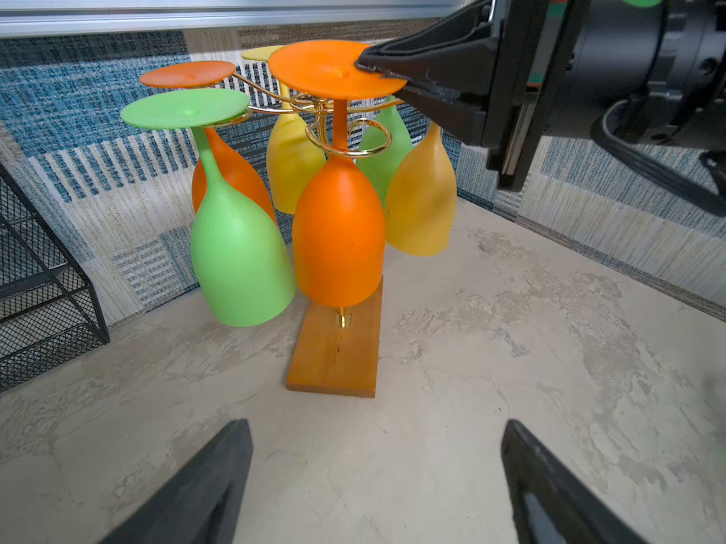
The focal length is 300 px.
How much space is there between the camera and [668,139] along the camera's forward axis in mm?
134

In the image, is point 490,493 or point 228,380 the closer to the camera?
point 490,493

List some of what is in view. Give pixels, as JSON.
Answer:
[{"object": "wine glass rack", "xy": [336, 354]}, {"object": "orange wine glass", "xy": [338, 230]}]

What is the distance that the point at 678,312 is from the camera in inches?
20.66

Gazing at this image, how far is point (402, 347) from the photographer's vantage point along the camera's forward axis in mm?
476

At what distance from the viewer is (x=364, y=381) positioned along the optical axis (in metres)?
0.413

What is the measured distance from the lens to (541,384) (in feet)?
1.414

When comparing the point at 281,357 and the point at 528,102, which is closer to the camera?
the point at 528,102

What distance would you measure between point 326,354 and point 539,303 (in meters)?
0.385

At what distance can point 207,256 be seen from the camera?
245mm

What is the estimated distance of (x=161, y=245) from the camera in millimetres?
523

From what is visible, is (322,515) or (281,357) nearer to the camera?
(322,515)

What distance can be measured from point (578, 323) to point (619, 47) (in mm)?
497

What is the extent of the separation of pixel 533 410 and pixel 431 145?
0.348 meters

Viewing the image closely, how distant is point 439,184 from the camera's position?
313 mm

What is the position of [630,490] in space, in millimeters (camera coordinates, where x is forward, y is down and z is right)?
(341, 230, 301)

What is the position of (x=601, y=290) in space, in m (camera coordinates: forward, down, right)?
(0.563, 0.032, 0.451)

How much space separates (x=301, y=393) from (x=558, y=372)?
0.372 metres
